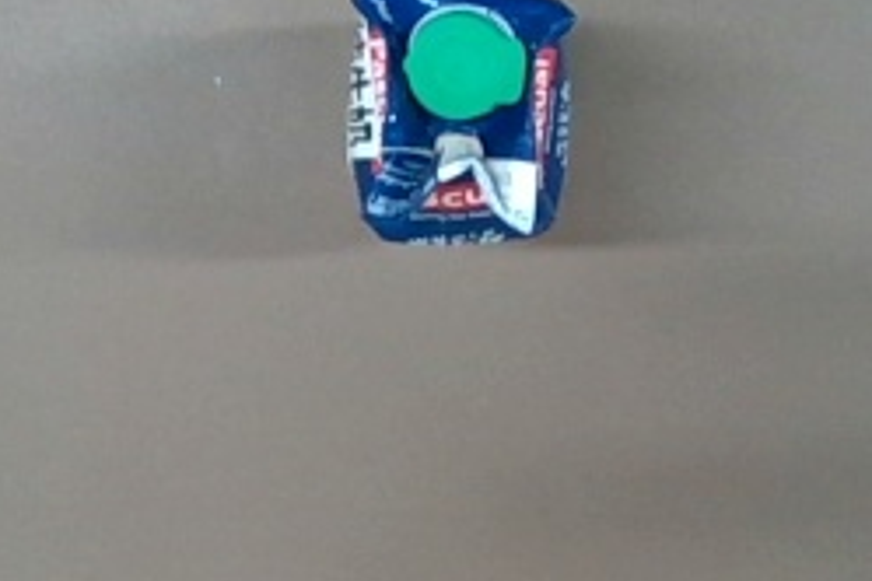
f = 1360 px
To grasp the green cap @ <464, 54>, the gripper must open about 3.5 centimetres.
